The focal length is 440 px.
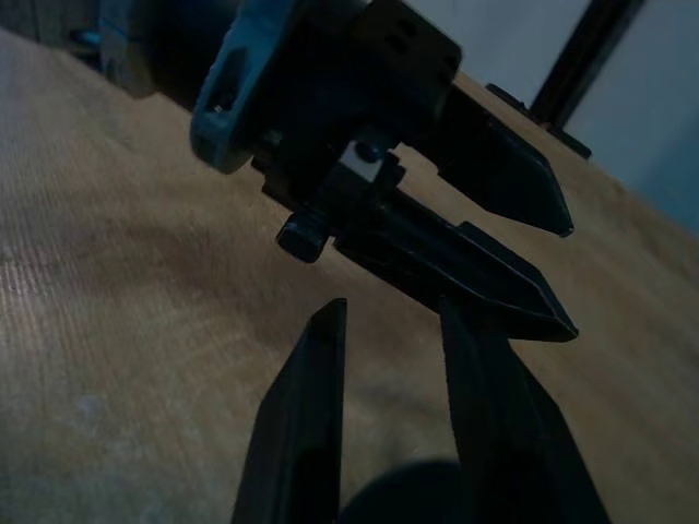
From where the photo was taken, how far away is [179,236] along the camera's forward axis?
23.7 centimetres

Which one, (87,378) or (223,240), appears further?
(223,240)

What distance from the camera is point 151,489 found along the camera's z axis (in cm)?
14.9

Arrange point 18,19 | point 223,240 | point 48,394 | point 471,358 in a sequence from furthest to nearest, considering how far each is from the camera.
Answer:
1. point 223,240
2. point 48,394
3. point 18,19
4. point 471,358

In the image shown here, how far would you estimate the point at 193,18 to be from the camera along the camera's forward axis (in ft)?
0.36

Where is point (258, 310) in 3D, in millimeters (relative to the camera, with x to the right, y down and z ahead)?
(-44, 26, 212)

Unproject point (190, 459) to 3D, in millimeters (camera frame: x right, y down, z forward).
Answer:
(-58, 73, 158)

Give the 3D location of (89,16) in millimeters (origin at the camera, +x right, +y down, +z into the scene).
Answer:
(-66, -61, 111)

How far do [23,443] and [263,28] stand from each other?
158 mm

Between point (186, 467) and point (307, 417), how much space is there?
0.371ft

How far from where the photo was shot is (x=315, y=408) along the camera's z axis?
2.79 inches

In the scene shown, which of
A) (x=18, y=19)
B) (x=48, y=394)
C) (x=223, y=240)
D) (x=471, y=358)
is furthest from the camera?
(x=223, y=240)

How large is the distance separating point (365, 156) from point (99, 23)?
0.252 ft

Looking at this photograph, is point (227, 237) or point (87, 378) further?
point (227, 237)

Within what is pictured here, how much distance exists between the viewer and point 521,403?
2.80 inches

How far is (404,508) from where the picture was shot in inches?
6.25

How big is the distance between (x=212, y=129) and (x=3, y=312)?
152 millimetres

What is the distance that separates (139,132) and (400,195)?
247 millimetres

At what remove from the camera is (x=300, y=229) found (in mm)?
119

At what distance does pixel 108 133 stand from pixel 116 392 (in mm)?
193

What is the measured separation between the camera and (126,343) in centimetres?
18.6

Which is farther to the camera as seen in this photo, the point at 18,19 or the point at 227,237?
the point at 227,237

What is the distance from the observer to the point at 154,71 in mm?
122
